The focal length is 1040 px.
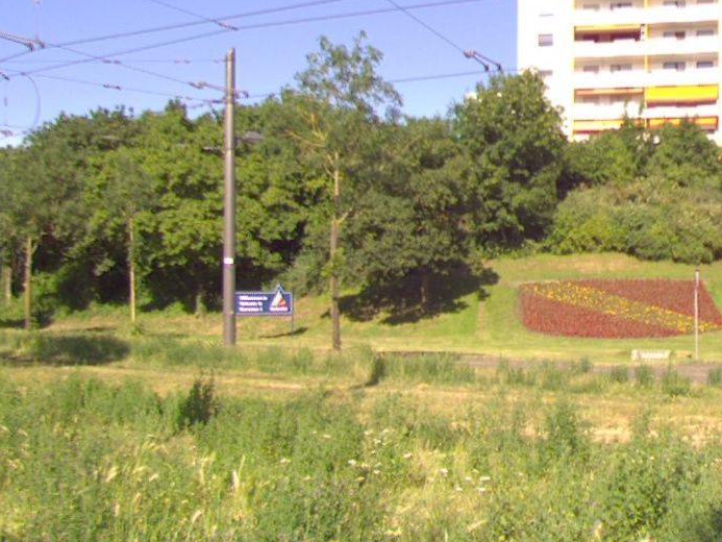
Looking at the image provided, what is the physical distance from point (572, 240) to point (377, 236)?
1148 cm

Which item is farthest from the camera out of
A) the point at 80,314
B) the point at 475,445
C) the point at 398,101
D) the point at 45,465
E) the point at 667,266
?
the point at 80,314

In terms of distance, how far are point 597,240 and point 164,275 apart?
95.5 ft

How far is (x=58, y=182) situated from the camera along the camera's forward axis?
135 feet

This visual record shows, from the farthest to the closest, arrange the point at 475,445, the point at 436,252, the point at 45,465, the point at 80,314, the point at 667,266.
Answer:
1. the point at 80,314
2. the point at 667,266
3. the point at 436,252
4. the point at 475,445
5. the point at 45,465

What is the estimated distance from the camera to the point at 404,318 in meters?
48.3

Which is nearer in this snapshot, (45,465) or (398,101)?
(45,465)

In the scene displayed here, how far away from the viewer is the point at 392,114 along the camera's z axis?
84.0 feet

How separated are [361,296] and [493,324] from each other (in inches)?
378

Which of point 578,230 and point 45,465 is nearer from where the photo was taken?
point 45,465

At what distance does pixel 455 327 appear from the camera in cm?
4603

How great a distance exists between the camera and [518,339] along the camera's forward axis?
42.8m

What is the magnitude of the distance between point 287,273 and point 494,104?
48.4 ft

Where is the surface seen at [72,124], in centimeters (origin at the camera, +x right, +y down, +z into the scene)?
(-1656, -839, 6651)

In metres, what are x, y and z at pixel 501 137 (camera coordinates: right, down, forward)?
(7.04, -6.54, 51.83)

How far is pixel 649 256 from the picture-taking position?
168ft

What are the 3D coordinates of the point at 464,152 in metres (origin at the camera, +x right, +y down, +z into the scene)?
(5.17, -5.73, 51.97)

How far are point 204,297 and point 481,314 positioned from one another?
1946 centimetres

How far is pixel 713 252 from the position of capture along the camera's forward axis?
50699mm

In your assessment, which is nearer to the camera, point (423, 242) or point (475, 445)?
point (475, 445)

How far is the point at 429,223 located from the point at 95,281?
30.3 m

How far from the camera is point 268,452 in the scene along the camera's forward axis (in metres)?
8.23

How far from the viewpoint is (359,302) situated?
52.6m
